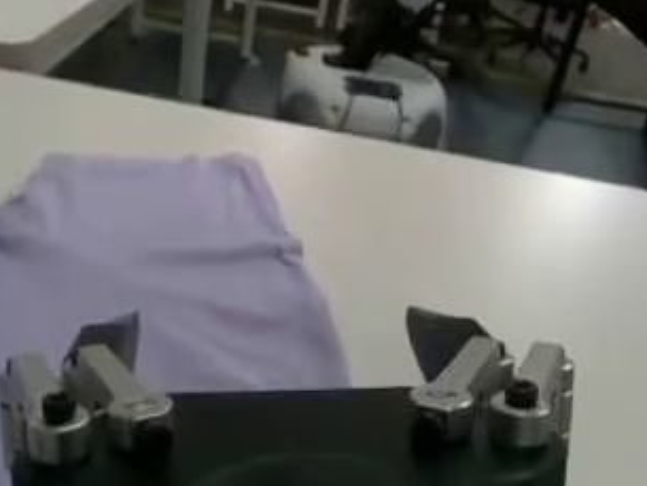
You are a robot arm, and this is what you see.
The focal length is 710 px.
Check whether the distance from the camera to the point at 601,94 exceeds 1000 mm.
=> yes
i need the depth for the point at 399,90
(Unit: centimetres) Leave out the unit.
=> 232.0
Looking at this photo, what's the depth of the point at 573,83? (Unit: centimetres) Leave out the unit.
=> 353.8
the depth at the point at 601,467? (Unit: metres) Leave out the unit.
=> 0.344
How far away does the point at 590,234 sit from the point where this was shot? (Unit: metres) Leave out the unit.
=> 0.543
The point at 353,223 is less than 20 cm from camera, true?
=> no
